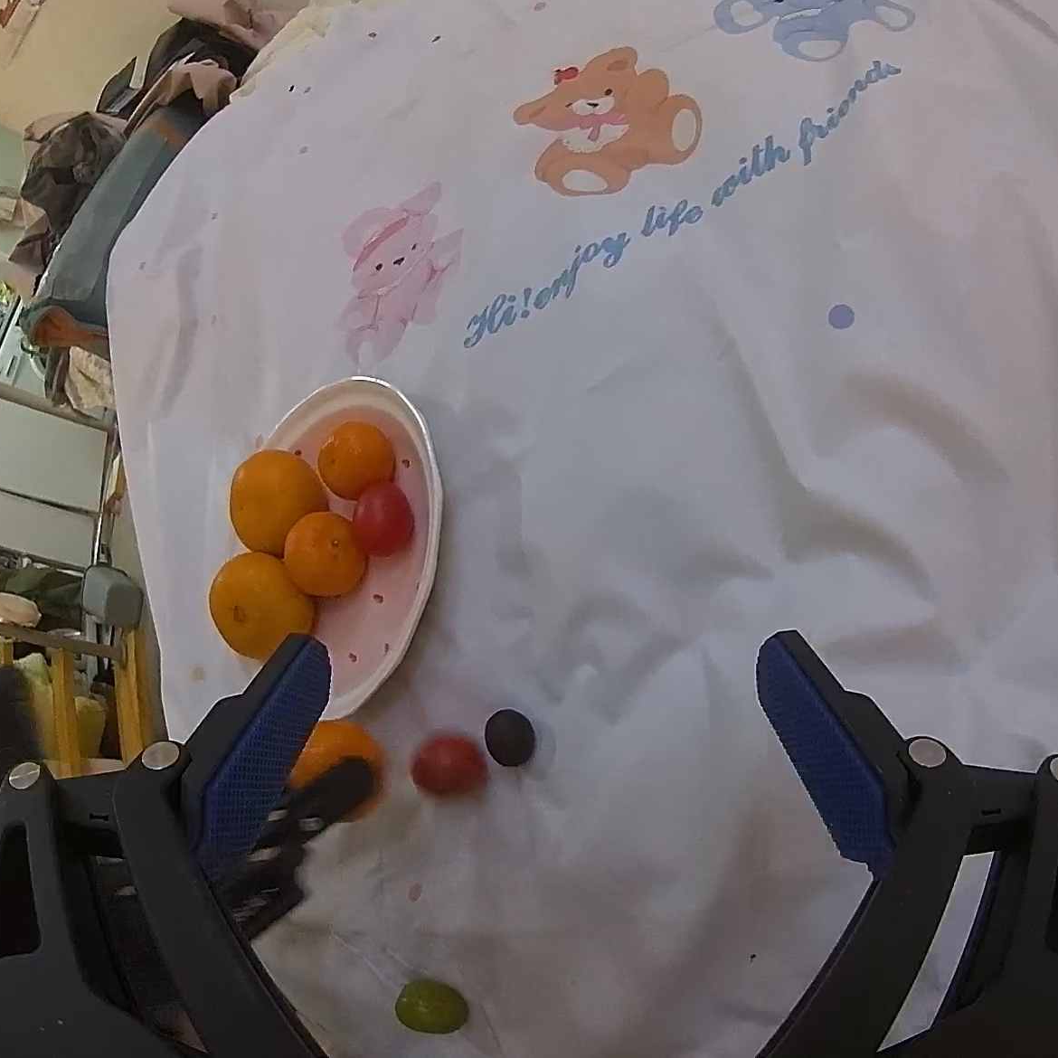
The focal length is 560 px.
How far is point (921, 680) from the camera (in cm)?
14.0
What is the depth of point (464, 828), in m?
0.210
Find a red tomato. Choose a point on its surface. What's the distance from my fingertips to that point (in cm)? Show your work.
Where the fingertips would meet: at (547, 637), depth ≈ 12.9 cm
Red tomato: at (382, 513), depth ≈ 26.5 cm
Ahead = object depth − fingertip depth = 26.5 − 12.9 = 13.6 cm
Right of the fingertips ≈ -8.0 cm
Down from the fingertips ≈ -2.2 cm
Total distance = √(ahead² + right² + down²) = √(13.6² + (-8.0)² + (-2.2)²) = 15.9 cm
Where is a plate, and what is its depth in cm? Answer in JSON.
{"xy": [366, 627], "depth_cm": 27.9}
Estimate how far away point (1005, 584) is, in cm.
13.2
